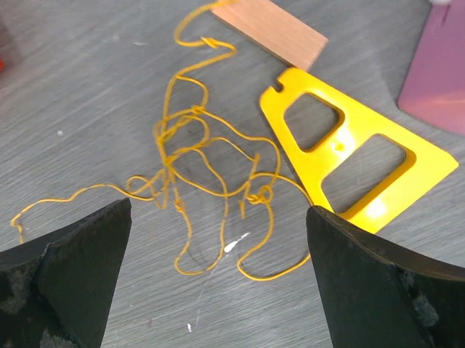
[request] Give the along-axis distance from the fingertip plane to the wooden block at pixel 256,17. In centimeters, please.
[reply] Approximately 12.6 centimetres.
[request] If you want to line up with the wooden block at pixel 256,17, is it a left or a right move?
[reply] It's right for the wooden block at pixel 256,17.
